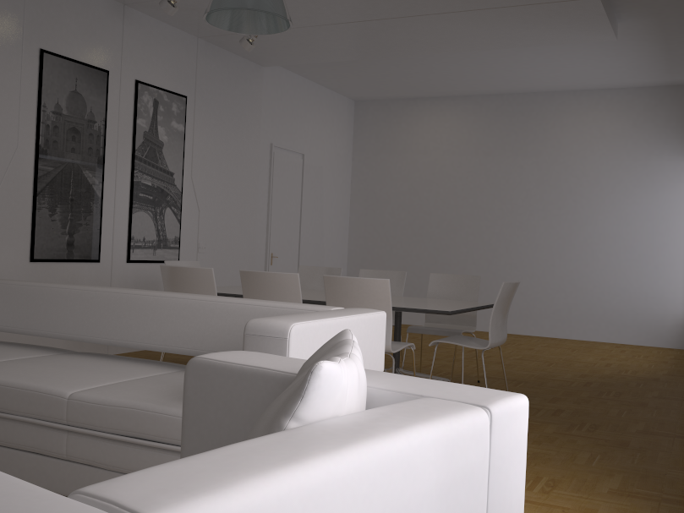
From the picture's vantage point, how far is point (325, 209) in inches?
443

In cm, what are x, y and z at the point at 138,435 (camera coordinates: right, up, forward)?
(-72, -63, 267)

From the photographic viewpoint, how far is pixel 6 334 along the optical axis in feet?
20.0

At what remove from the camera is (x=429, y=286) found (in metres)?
6.72

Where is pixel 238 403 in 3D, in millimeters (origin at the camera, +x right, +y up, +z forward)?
(-223, -319, 1633)

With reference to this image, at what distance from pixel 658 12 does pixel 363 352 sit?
574 cm

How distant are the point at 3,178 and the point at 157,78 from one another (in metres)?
2.12

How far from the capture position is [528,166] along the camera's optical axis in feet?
35.2

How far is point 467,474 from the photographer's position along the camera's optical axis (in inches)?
47.5

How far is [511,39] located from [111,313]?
5.50 meters

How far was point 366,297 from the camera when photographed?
4.81 metres

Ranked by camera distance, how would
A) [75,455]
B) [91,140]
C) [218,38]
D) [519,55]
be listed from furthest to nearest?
[519,55], [218,38], [91,140], [75,455]

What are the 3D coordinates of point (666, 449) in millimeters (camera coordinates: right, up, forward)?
(1933, -1147, 4440)

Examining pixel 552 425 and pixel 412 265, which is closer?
pixel 552 425

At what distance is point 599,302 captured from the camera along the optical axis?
10282mm

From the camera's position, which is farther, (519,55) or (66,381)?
(519,55)

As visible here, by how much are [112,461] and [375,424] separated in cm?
192

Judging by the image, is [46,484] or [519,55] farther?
[519,55]

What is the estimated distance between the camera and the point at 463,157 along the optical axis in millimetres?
11178

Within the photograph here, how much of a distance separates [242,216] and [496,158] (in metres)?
4.09

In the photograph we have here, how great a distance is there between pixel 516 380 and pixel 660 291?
427cm

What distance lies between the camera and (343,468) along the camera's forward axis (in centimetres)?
93

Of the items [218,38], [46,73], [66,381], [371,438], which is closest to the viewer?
[371,438]
